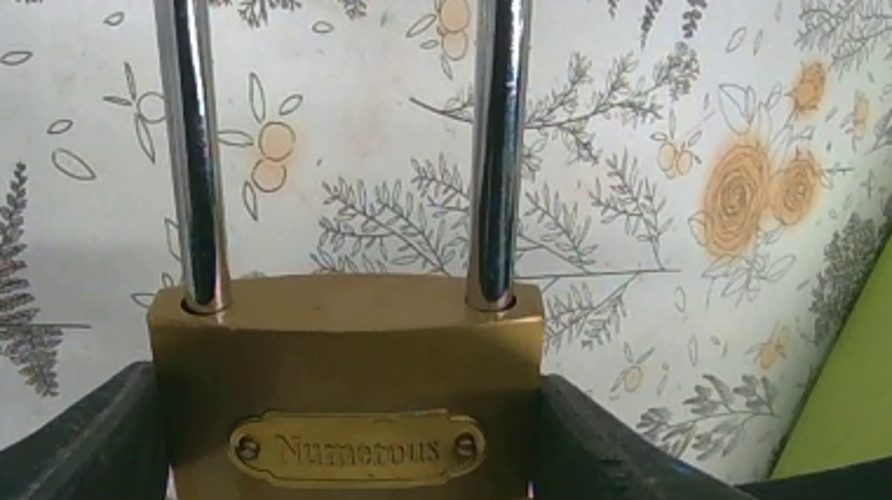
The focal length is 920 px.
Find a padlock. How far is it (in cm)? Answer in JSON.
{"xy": [346, 411], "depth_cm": 13.5}
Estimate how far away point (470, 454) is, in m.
0.14
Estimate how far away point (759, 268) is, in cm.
35.3
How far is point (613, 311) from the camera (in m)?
0.30
